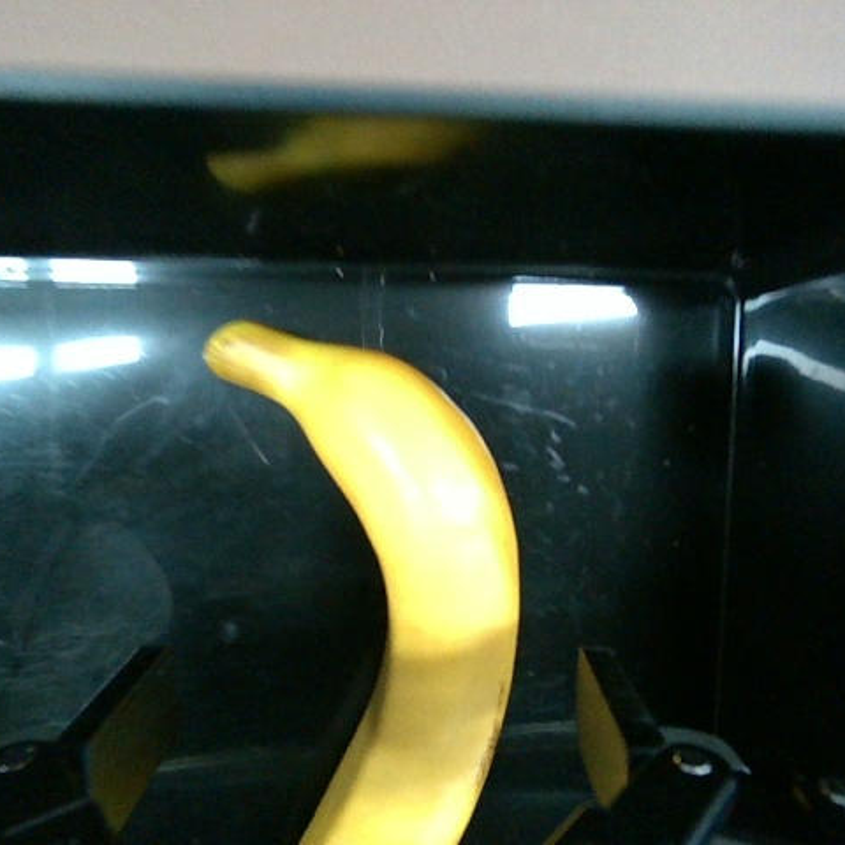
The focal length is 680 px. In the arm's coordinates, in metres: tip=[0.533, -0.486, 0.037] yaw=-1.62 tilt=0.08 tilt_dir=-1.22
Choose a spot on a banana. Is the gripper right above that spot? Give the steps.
Banana: at (407, 458)
Spot straight below the gripper: (376, 678)
Offset right in the picture ≈ 0.009 m
Offset up in the picture ≈ 0.055 m
Picture right, in the arm's axes = (cos(yaw), sin(yaw)) = (cos(-1.62), sin(-1.62)) = (-0.049, -0.999)
Picture up, in the arm's axes = (-sin(yaw), cos(yaw)) = (0.999, -0.049)
Move = offset right × picture right + offset up × picture up = 0.009 × (-0.049, -0.999) + 0.055 × (0.999, -0.049) = (0.055, -0.012) m
Goal = tip + move = (0.533, -0.486) + (0.055, -0.012) = (0.588, -0.498) m
Distance to move = √(0.055² + (-0.012)²) = 0.056 m
Lined up (within 0.02 m)? 0.056 ≥ 0.02, so no
